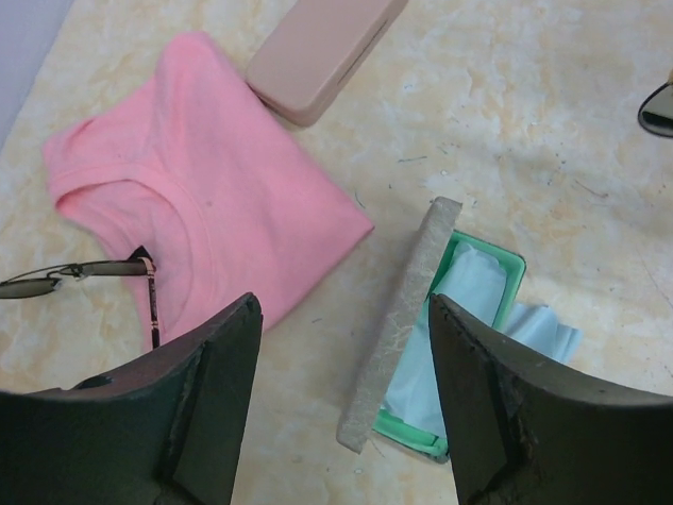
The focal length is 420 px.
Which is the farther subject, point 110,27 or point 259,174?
point 110,27

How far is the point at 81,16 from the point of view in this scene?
1.344ft

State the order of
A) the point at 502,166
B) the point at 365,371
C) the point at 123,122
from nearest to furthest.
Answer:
1. the point at 365,371
2. the point at 502,166
3. the point at 123,122

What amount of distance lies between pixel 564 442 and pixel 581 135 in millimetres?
339

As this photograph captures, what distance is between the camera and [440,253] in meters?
0.244

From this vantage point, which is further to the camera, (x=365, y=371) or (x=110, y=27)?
(x=110, y=27)

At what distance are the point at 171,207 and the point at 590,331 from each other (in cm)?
33.9

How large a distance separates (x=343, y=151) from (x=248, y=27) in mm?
156

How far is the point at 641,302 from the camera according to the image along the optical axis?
302 mm

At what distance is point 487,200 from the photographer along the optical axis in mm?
329

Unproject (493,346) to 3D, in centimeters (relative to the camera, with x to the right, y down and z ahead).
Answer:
(3.6, 2.2, 9.5)

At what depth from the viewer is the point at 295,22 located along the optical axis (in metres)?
0.345

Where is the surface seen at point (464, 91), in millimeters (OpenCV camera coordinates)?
(107, -135, 346)

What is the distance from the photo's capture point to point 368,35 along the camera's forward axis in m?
0.340

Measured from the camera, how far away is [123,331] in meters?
0.348

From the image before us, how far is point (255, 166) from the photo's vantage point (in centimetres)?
32.7

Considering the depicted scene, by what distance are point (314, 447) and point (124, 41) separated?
0.405 metres

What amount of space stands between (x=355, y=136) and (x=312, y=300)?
0.142m

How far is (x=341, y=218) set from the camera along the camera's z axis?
32.2cm

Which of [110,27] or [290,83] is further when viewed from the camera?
[110,27]

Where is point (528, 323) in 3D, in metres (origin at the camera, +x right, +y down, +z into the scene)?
(0.141, 0.052, 0.301)

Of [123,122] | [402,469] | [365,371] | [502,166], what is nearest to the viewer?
[365,371]

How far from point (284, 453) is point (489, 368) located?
10.76 inches
